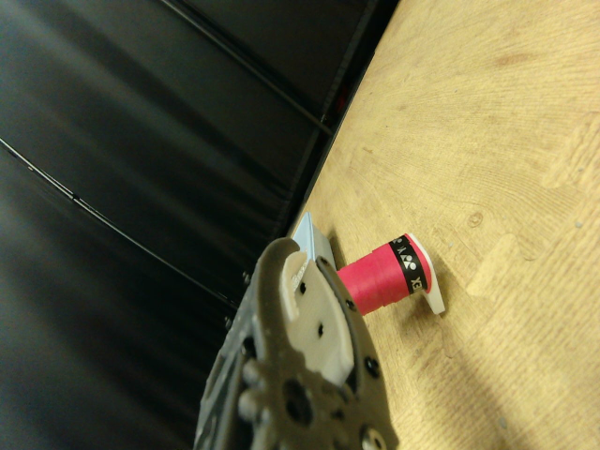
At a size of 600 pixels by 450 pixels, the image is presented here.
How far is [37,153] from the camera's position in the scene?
708 mm

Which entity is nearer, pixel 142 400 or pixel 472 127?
pixel 472 127

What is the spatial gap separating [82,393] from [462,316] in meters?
0.823

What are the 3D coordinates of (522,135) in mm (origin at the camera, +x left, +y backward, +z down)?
(-120, -146, -32)

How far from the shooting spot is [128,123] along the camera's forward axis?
2.411ft

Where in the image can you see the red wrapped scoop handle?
(380, 279)

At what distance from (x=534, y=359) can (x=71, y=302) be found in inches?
32.17

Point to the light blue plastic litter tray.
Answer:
(309, 235)

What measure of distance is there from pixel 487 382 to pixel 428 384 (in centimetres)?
3.2

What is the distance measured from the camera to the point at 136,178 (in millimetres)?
744

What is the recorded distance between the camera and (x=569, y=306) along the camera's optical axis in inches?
3.59

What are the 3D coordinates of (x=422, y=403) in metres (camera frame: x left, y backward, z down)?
(-0.062, -0.130, 0.094)

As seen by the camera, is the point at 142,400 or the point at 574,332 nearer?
the point at 574,332

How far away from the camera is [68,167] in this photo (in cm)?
71.6

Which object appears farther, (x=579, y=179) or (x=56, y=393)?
(x=56, y=393)

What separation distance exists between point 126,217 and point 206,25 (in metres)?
0.526

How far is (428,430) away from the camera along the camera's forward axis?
4.74 inches

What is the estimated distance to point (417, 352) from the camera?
0.481 ft

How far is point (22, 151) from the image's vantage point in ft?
2.314
